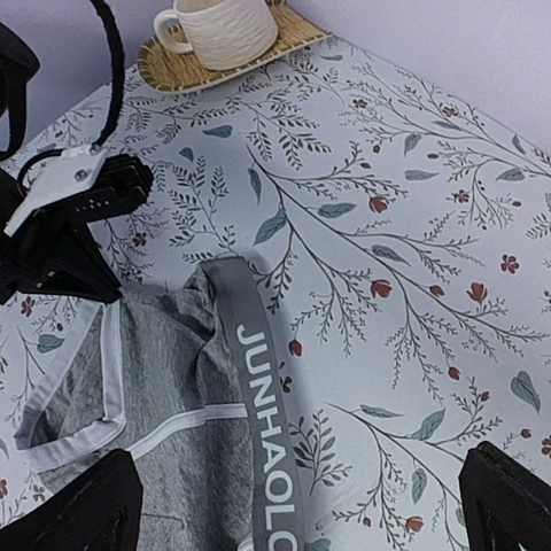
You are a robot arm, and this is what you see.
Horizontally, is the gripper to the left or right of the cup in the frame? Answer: Right.
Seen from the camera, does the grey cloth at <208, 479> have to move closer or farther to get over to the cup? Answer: Farther.
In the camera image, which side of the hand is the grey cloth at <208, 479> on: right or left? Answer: Left.
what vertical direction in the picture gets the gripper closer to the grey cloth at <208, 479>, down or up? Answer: Down.
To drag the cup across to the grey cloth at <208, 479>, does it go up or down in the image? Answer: Down.
